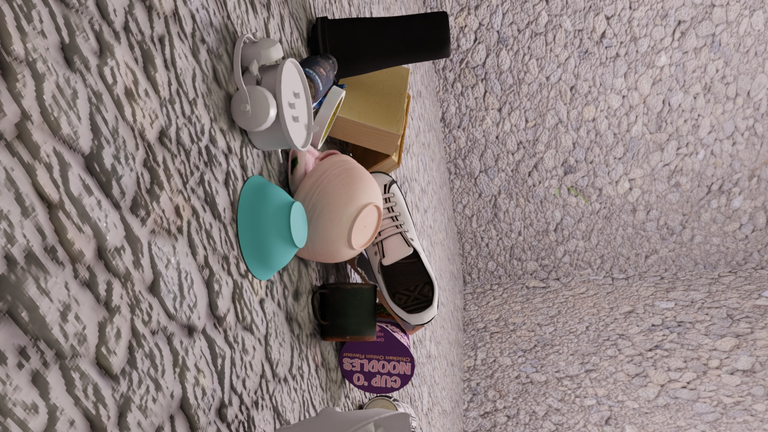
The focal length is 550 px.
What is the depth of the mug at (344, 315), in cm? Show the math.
Opposite edges: (312, 311), (376, 311)
Actual span across the line of sight ≈ 9.3 cm
Apparent span = 376 − 312 = 64 px
Distance from the camera = focal length × actual span / apparent span = 550 × 9.3 / 64 = 79.9 cm
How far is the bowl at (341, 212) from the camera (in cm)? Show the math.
Opposite edges: (335, 150), (335, 263)
Actual span across the line of sight ≈ 15.0 cm
Apparent span = 263 − 150 = 113 px
Distance from the camera = focal length × actual span / apparent span = 550 × 15.0 / 113 = 73.0 cm
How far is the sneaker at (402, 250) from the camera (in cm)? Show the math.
Opposite edges: (371, 172), (428, 322)
Actual span across the line of sight ≈ 23.6 cm
Apparent span = √((428 − 371)² + (322 − 172)²) = 160 px
Distance from the camera = focal length × actual span / apparent span = 550 × 23.6 / 160 = 81.1 cm
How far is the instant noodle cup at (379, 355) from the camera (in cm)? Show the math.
Opposite edges: (404, 330), (354, 387)
Actual span across the line of sight ≈ 12.7 cm
Apparent span = √((404 − 354)² + (387 − 330)²) = 76 px
Distance from the camera = focal length × actual span / apparent span = 550 × 12.7 / 76 = 91.9 cm
